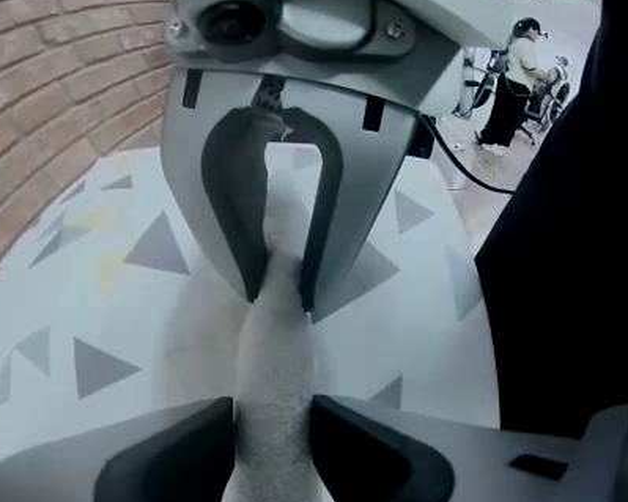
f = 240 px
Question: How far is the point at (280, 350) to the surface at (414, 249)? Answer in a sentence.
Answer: I'd say 15.5 centimeters.

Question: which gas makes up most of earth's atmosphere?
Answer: nitrogen

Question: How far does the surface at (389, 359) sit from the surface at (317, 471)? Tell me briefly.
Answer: ~8.2 centimeters

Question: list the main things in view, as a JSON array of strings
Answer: ["robot gripper at top", "gripper jaws at bottom edge", "pale fuzzy elongated object", "white surface with grey triangles", "brick-patterned surface", "person in background", "black cable"]

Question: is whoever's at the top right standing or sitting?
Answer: standing

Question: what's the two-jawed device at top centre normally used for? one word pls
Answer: grasping

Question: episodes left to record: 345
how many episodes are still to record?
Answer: 345 episodes

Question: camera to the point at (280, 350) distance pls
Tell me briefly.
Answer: Approximately 11.3 centimeters.

